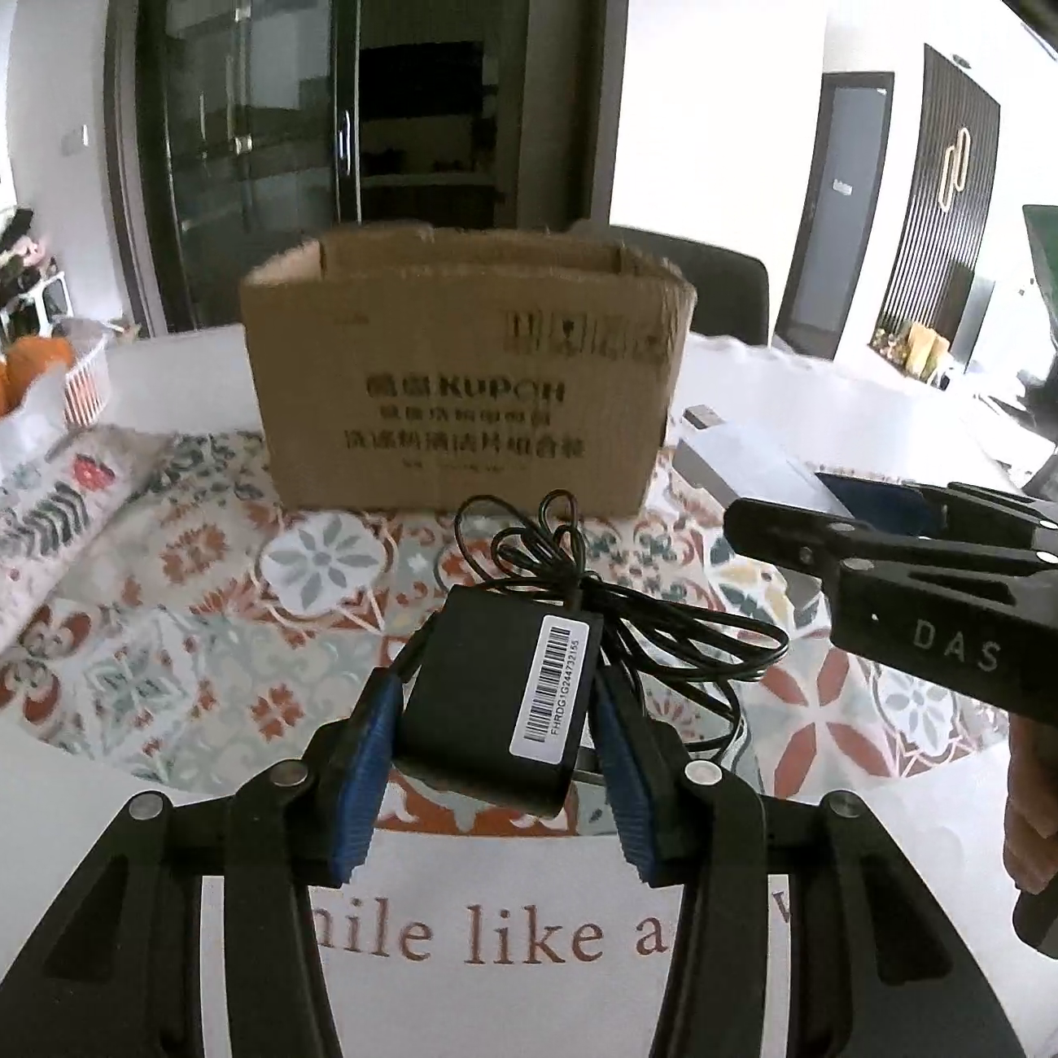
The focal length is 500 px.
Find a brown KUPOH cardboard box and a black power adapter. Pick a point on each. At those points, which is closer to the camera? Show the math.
Brown KUPOH cardboard box: at (425, 369), depth ≈ 23.7 cm
Black power adapter: at (492, 721), depth ≈ 10.6 cm
Compare the depths: 10.6 < 23.7
Closer to the camera: black power adapter
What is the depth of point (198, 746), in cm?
19.5
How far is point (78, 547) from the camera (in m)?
0.261
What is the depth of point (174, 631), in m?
0.239
